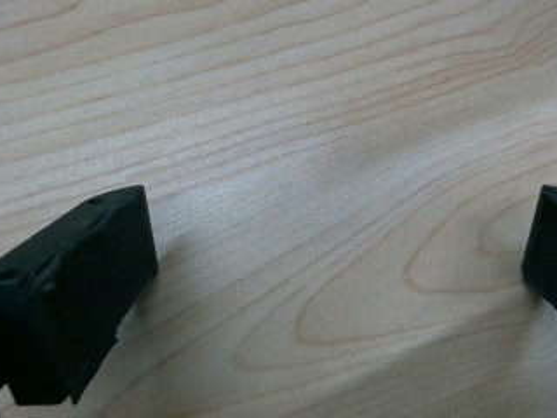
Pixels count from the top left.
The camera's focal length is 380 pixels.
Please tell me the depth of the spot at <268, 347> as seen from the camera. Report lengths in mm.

105

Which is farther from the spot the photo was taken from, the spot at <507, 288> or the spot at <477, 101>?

spot at <477, 101>

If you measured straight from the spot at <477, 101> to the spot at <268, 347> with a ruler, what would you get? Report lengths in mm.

109

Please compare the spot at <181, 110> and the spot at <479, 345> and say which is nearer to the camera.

spot at <479, 345>

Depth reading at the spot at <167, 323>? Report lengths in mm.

109

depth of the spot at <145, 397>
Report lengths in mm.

102

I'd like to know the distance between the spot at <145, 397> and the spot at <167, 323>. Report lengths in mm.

19

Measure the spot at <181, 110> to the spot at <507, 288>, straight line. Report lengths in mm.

120

